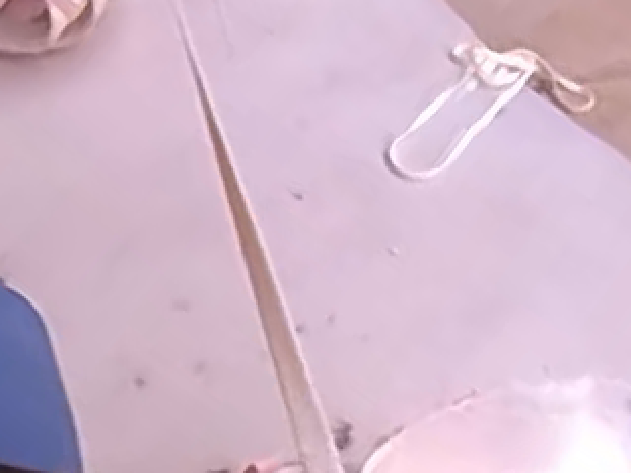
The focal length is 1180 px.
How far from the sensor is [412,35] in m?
1.270

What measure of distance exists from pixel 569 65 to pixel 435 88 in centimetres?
14.9

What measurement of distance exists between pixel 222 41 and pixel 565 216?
0.395 m

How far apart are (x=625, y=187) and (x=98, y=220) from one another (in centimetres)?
49.2

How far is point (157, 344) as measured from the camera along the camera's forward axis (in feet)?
3.155

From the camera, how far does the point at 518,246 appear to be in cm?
107.3

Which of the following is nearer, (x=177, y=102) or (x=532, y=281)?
(x=532, y=281)

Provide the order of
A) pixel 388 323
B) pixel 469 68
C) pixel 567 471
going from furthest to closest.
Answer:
pixel 469 68
pixel 388 323
pixel 567 471

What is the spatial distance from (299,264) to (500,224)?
20.6 cm

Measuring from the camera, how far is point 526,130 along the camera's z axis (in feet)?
3.855

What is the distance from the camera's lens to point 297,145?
113.6cm

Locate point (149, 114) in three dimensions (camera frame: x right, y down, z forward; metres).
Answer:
(-0.162, -0.119, 1.169)

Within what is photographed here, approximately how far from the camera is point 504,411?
56.9 centimetres

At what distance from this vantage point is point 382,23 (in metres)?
1.281

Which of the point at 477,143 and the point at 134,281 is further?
the point at 477,143

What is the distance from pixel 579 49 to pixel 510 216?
0.883 ft

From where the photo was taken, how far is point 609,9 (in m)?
1.363

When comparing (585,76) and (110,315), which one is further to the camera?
(585,76)

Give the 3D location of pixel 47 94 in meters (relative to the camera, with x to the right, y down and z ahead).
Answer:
(-0.265, -0.141, 1.192)

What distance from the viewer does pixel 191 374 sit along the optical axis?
93.7 centimetres

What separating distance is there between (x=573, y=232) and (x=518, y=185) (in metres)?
0.072

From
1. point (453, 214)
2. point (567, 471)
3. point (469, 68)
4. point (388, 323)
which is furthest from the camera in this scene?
point (469, 68)

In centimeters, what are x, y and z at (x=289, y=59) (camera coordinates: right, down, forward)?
(-2.7, -18.3, 122.8)
